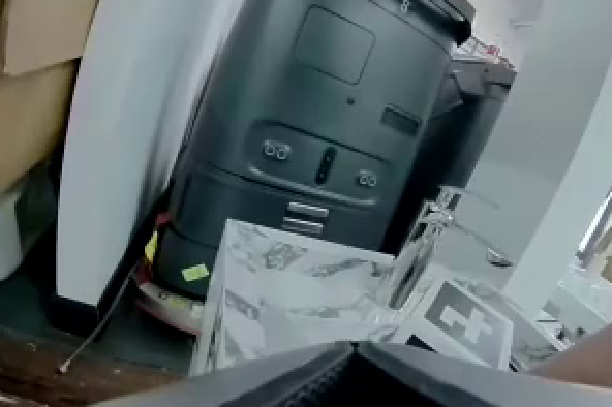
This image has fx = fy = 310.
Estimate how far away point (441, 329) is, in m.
0.158
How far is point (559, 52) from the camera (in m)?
0.587
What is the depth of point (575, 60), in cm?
54.5
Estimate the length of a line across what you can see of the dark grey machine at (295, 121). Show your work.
Real size ~ 51.0 cm
Opposite edges: (209, 85), (410, 169)
Size in pixels = sqrt((410 - 209)**2 + (169 - 85)**2) = 218 px
